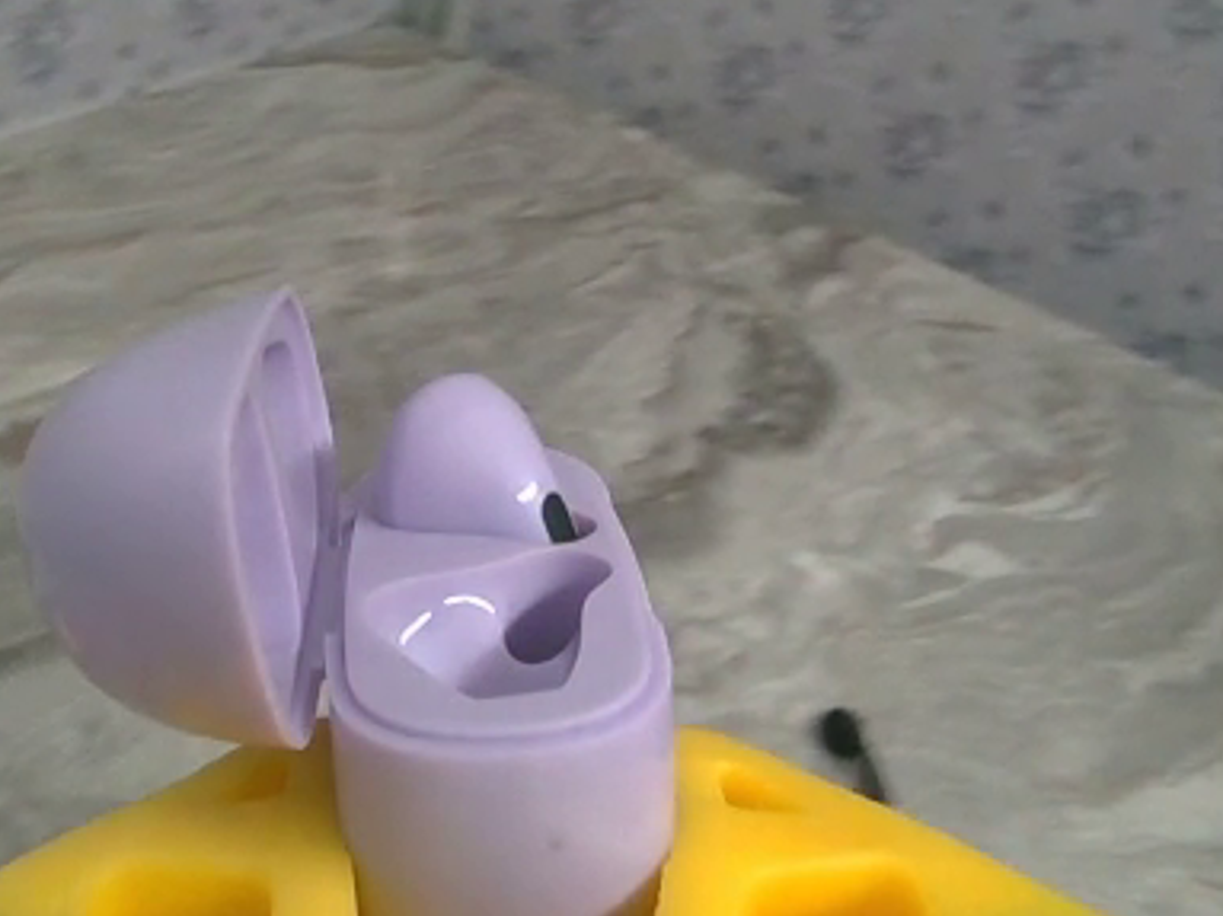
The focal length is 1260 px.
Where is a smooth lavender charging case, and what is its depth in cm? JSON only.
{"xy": [474, 630], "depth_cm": 7.9}
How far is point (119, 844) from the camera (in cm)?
7.1
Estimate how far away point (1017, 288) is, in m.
0.743
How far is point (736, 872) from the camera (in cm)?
6.8
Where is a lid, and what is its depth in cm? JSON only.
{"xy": [183, 502], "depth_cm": 6.7}
